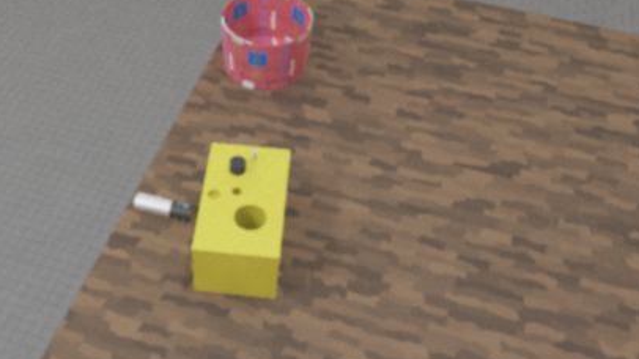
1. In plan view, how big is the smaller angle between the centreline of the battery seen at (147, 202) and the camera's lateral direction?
12 deg.
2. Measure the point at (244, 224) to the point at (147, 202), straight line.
5.1 in.
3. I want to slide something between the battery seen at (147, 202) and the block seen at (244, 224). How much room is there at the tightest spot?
0.7 in.
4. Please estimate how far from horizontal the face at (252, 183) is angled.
0 deg.
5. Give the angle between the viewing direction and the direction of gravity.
42 deg.
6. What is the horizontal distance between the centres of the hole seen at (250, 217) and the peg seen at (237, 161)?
2.8 in.
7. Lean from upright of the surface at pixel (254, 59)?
3 deg.
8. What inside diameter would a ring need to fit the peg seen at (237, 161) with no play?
0.8 in.
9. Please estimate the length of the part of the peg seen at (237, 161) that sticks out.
0.5 in.
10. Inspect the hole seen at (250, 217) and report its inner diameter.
1.5 in.
